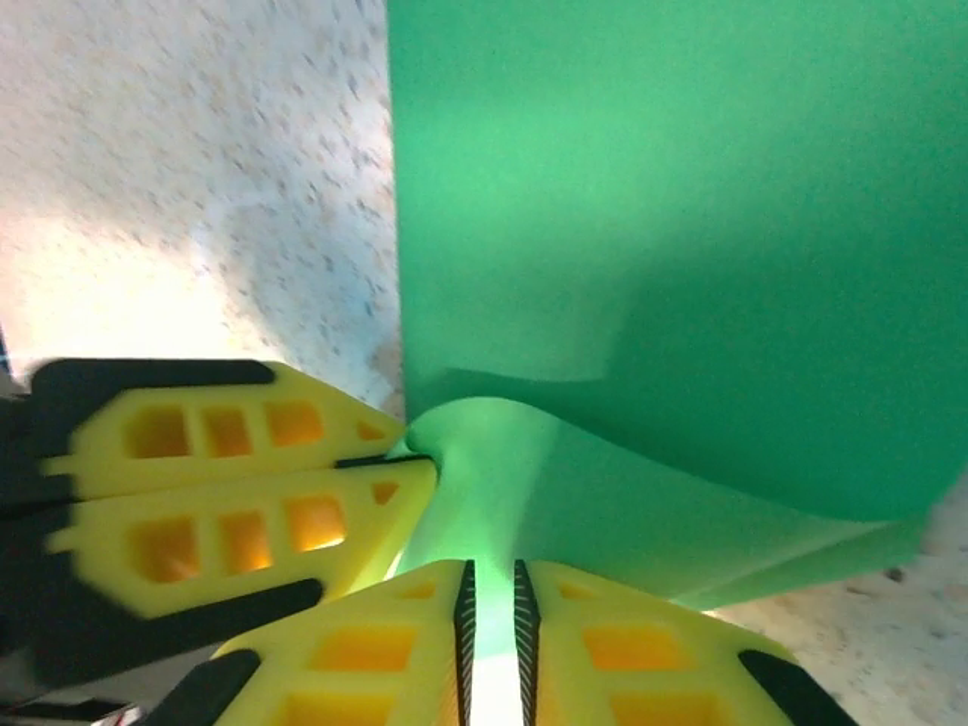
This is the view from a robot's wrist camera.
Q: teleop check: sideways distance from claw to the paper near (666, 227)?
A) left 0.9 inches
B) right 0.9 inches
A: B) right 0.9 inches
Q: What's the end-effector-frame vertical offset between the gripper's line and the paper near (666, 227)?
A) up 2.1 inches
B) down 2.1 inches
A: A) up 2.1 inches
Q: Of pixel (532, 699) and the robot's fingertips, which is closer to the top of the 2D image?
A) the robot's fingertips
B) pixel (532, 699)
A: A) the robot's fingertips
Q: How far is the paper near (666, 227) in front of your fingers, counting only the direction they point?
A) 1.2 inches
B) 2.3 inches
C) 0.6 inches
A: C) 0.6 inches
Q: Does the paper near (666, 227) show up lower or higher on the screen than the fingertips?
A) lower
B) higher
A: B) higher
